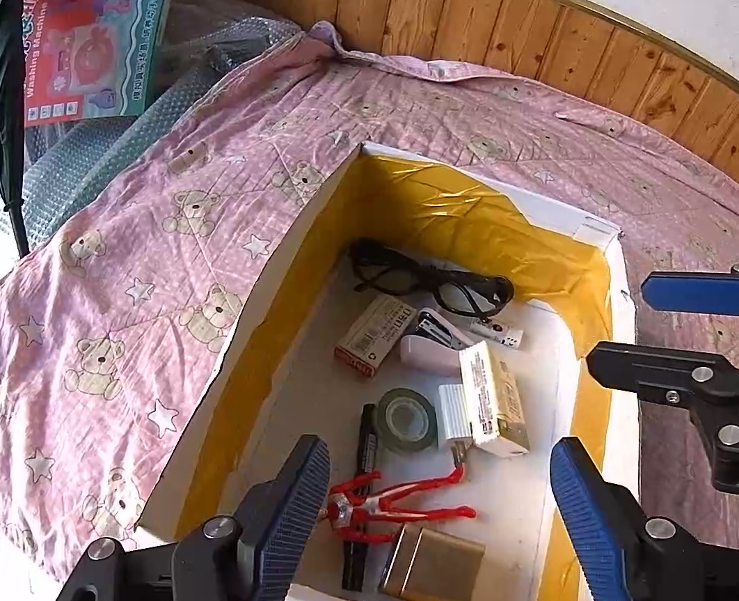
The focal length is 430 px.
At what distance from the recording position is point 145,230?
39.9 cm

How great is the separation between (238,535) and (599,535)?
76 millimetres

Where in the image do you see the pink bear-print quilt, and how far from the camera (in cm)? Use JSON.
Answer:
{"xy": [111, 319], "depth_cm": 34.1}

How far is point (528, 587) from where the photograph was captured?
9.27 inches

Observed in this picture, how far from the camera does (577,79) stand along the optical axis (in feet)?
1.961

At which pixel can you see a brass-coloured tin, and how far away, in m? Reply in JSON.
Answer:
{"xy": [431, 570], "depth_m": 0.205}

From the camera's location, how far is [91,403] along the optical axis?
29.7cm

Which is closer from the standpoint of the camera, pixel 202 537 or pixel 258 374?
pixel 202 537

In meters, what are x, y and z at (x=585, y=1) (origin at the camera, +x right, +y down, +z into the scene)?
(0.314, -0.488, 0.494)

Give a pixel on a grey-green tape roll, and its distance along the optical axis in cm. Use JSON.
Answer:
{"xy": [406, 420], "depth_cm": 30.4}

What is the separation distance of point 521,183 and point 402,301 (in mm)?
268

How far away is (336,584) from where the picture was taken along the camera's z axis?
231 millimetres

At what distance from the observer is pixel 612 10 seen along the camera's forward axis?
48.7cm

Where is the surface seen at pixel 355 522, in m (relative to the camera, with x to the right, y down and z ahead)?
(-0.012, 0.137, 0.241)

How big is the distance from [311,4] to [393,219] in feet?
1.817

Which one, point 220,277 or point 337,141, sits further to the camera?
point 337,141

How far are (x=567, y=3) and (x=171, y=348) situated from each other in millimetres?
712

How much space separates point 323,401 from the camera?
1.046ft

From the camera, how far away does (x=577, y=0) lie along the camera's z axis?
0.497m
